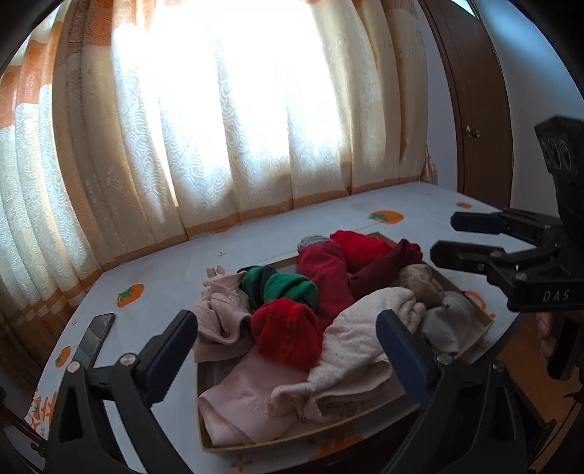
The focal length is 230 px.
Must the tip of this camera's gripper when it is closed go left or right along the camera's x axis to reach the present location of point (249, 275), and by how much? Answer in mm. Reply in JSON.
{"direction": "left", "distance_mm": 50}

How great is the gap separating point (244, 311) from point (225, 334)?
33mm

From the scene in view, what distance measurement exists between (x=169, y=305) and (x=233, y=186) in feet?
1.12

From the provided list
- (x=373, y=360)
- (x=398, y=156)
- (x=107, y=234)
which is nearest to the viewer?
(x=373, y=360)

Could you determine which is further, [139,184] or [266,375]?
[139,184]

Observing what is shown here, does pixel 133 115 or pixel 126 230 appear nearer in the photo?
pixel 133 115

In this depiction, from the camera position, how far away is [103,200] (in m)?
0.44

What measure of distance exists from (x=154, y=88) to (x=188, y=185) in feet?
0.92

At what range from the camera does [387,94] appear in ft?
1.64

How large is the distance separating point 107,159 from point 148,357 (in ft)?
1.93

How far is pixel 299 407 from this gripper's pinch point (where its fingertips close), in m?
0.09

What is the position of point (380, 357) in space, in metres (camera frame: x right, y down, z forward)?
(0.074, 0.084, 0.153)

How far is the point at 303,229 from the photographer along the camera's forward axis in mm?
500

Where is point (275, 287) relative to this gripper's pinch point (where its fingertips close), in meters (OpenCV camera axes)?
(-0.014, 0.005, 0.113)

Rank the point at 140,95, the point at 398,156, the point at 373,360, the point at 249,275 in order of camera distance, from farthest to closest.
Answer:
the point at 398,156 → the point at 140,95 → the point at 249,275 → the point at 373,360

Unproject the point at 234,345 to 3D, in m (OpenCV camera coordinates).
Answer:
(-0.053, 0.092, 0.202)

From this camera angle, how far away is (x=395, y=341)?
0.09 metres

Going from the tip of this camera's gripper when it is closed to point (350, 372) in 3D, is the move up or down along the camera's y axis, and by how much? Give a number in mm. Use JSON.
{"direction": "down", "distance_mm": 60}

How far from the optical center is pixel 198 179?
511mm

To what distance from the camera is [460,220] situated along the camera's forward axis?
0.16 metres

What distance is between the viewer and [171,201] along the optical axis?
1.701ft

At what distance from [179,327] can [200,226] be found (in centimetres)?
53.1

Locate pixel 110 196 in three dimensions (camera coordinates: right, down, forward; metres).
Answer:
(-0.468, -0.145, 0.442)

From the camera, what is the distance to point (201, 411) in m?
0.15

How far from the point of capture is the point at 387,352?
0.312 ft

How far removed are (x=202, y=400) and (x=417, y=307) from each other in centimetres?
22.0

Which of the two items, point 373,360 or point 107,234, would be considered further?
point 107,234
